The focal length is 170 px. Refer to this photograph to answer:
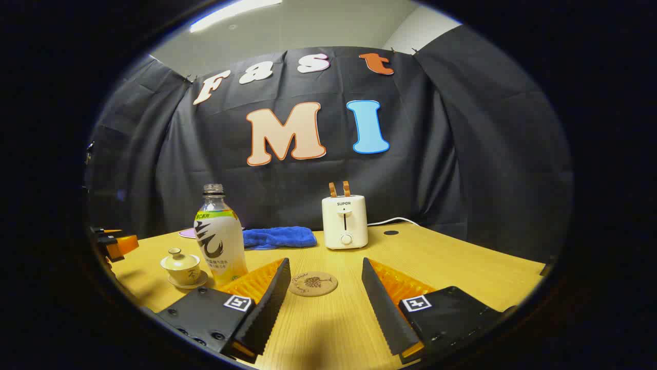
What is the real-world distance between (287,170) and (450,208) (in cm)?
86.0

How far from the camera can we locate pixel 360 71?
0.72 m

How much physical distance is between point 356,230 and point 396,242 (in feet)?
0.50

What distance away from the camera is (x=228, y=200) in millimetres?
770

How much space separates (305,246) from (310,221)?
0.835ft

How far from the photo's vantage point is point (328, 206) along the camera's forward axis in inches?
18.87

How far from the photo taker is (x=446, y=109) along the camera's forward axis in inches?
27.59

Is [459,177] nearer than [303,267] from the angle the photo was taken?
No

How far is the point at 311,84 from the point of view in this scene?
0.72m

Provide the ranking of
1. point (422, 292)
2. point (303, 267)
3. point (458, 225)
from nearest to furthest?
point (422, 292) → point (303, 267) → point (458, 225)

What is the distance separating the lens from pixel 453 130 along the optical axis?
0.70 m

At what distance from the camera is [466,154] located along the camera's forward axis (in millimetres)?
652

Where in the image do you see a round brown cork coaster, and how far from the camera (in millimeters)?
(312, 283), 267 millimeters

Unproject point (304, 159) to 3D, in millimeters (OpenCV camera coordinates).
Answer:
(-115, -158, 741)

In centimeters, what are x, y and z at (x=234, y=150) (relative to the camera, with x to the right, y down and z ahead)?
(-49.8, -23.0, 74.6)

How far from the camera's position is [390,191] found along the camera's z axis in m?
0.73

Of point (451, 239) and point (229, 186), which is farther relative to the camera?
point (229, 186)

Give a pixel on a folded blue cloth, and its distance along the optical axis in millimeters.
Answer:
(278,238), 511 millimeters

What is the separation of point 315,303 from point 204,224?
21.5 centimetres

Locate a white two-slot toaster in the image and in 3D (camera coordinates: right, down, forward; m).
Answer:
(345, 221), at (0.046, 0.103, 0.461)
